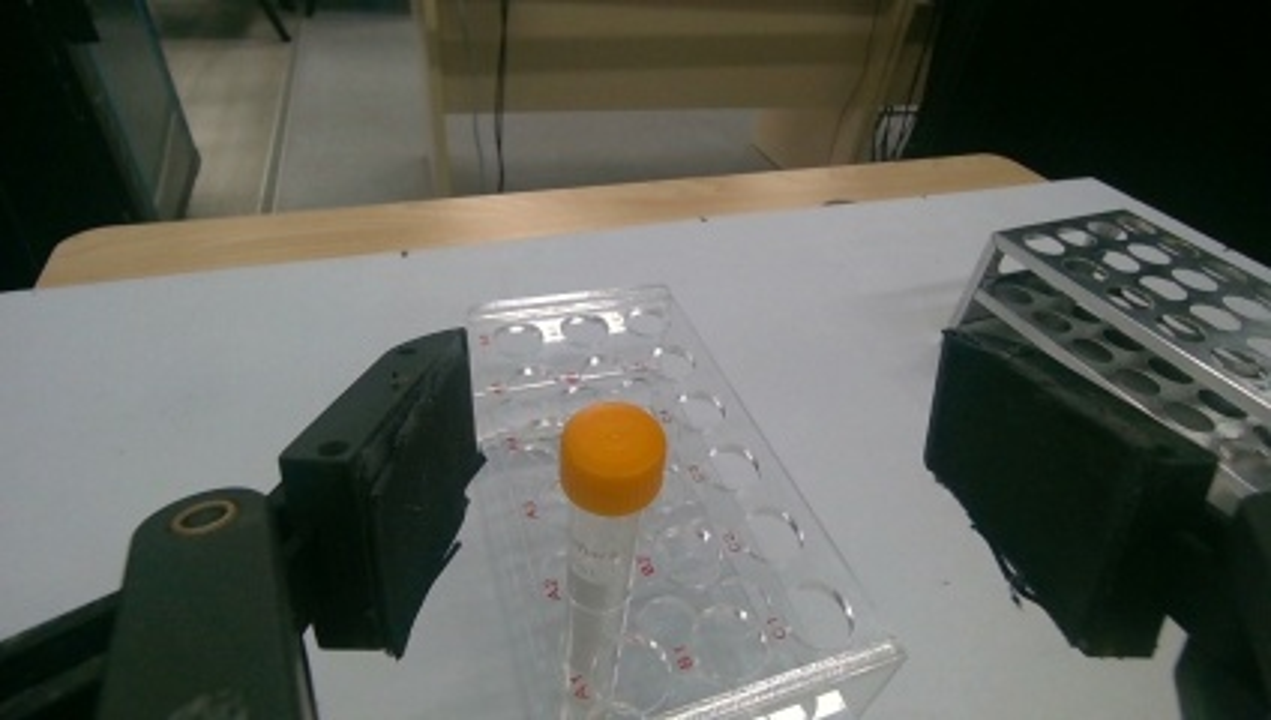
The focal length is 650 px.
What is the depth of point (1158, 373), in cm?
28.4
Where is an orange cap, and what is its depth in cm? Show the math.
Position in the image: (610, 439)
Edges: (613, 403), (613, 514)
Size in the image = 514 - 403 = 111 px
True size ≈ 2.2 cm
Depth = focal length · true size / size in the image = 650 · 2.2 / 111 = 12.9 cm
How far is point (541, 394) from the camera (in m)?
0.21
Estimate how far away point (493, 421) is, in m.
0.20
